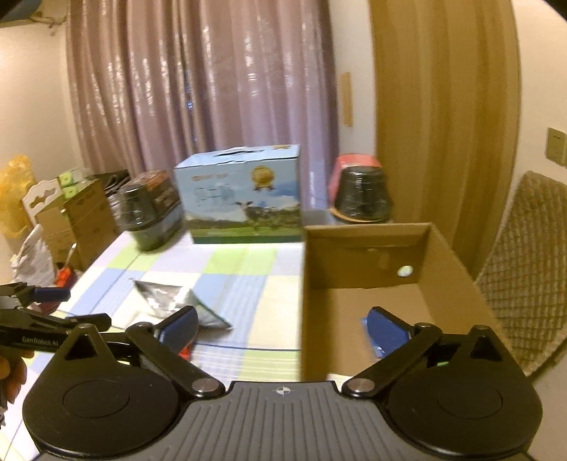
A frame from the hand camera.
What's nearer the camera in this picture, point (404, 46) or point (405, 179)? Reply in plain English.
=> That's point (404, 46).
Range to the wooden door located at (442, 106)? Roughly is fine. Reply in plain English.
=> 547 millimeters or so.
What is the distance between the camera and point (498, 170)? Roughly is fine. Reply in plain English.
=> Estimated at 615 millimeters.
